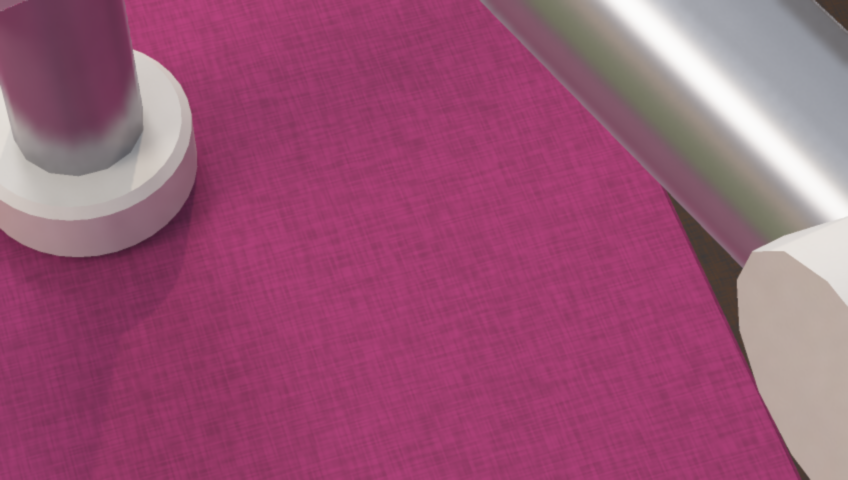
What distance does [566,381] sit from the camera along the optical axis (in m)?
1.002

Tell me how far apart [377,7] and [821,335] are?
0.617 metres

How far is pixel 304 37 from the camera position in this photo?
1108mm

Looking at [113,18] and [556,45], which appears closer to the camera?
[556,45]

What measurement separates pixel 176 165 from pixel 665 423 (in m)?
0.231

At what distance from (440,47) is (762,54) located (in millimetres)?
563

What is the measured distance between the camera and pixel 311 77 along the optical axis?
3.590 feet

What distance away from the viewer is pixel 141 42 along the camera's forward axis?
110.7 cm

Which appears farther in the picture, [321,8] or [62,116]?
[321,8]

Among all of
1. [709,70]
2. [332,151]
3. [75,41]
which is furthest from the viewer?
[332,151]

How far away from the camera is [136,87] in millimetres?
1014

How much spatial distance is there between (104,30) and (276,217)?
5.19 inches

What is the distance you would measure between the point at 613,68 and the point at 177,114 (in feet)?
1.638

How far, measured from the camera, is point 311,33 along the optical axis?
110.9 cm

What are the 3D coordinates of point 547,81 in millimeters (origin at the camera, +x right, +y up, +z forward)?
(55, 71, 1092)

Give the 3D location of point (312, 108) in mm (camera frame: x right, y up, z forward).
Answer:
(-50, 58, 1084)

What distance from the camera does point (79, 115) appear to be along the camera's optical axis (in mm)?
990

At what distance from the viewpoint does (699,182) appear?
1.821ft

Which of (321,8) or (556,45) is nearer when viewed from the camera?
(556,45)

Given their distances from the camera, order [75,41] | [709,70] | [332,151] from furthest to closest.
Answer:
[332,151], [75,41], [709,70]

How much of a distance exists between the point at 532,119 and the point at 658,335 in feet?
0.407

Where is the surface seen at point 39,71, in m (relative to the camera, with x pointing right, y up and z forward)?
(-0.152, 0.067, 0.965)

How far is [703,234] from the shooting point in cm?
204.9
